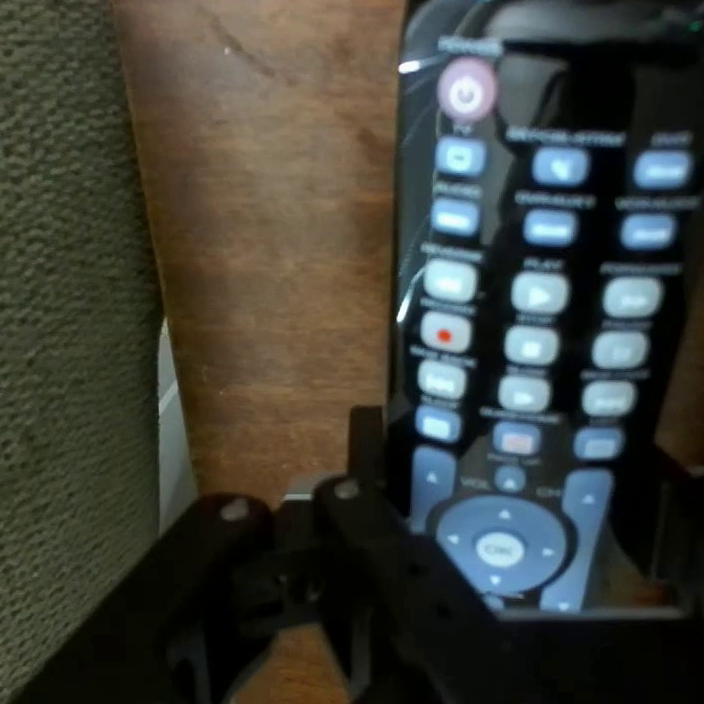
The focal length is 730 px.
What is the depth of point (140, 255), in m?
0.20
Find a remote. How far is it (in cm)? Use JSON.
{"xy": [574, 89], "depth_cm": 10.1}
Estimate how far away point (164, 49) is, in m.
0.17
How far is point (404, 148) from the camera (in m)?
0.11
